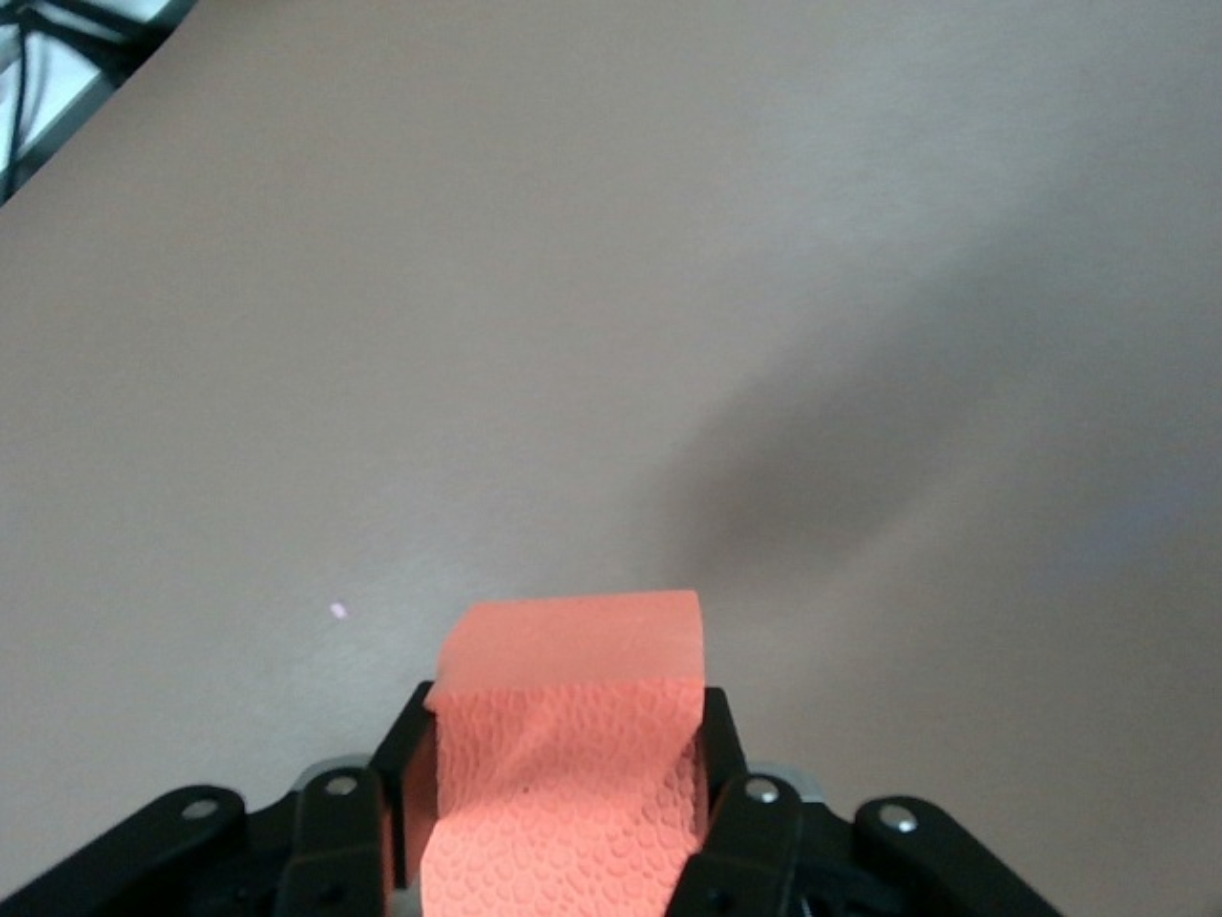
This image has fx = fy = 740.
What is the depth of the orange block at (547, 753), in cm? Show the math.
Physical size ≈ 5.0 cm
Endpoints: (438, 753), (699, 753)
Apparent size = 699 − 438 = 261 px
Depth = focal length × physical size / apparent size = 740 × 5.0 / 261 = 14.2 cm
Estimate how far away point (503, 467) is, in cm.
34.1
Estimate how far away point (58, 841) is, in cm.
35.6
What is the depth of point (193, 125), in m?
0.347
